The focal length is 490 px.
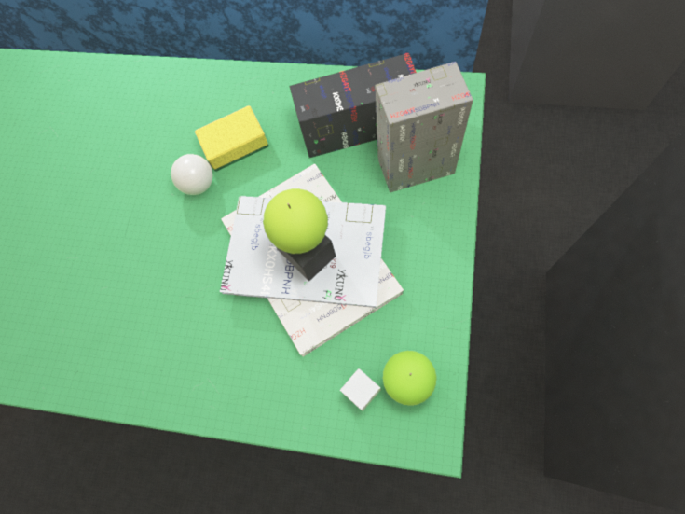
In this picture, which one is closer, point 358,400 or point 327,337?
point 358,400

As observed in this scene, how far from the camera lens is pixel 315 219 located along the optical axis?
1.781ft

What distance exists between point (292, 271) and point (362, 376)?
16.6cm

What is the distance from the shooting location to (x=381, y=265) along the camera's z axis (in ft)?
2.133

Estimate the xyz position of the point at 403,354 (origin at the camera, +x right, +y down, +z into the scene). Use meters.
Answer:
(0.072, 0.116, 0.575)

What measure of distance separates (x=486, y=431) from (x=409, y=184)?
3.271 feet

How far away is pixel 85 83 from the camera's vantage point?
0.828 meters

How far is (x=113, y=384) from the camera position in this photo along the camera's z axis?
0.644 meters

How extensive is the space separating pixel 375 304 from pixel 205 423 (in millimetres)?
263

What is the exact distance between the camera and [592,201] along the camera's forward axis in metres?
1.629

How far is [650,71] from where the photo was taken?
5.103 feet

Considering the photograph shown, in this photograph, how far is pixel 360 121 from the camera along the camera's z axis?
68.5 cm

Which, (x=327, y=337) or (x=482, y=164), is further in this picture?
(x=482, y=164)

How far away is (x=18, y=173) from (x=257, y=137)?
0.398 m

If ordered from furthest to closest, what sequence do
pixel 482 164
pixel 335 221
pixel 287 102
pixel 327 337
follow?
pixel 482 164
pixel 287 102
pixel 335 221
pixel 327 337

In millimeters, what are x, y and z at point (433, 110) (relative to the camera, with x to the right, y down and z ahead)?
(103, -164, 550)

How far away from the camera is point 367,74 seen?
0.668m

